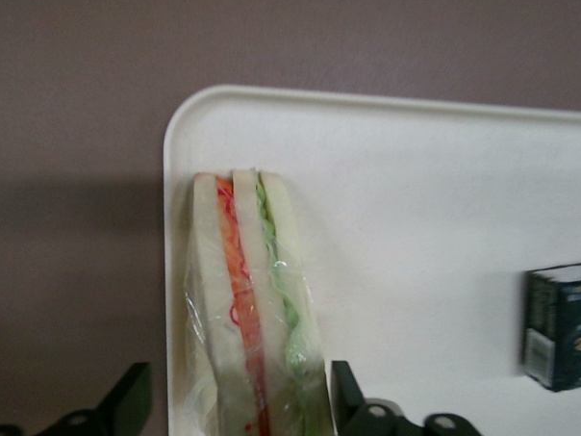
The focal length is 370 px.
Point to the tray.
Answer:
(425, 202)

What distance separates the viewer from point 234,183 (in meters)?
0.198

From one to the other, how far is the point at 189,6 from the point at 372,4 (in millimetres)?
97

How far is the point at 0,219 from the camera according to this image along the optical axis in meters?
0.201

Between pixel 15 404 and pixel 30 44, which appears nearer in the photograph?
pixel 30 44

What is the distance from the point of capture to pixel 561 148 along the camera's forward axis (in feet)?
0.739

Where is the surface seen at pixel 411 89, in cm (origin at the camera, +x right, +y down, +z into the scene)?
(6.8, -7.3, 21.2)

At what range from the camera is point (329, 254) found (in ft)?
0.727

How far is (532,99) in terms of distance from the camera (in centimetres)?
22.0

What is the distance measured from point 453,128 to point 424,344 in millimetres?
136

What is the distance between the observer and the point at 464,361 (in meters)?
0.244

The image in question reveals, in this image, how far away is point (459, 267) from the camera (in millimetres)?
232

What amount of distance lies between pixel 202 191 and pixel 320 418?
0.117 m

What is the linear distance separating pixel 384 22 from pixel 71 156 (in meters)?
0.184

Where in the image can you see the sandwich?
(257, 318)

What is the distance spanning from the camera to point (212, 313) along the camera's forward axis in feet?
0.481

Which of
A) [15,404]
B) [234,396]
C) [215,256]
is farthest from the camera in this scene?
[15,404]

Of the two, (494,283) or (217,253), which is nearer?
(217,253)

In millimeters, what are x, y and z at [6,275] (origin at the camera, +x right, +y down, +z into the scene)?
(-158, 32, 206)
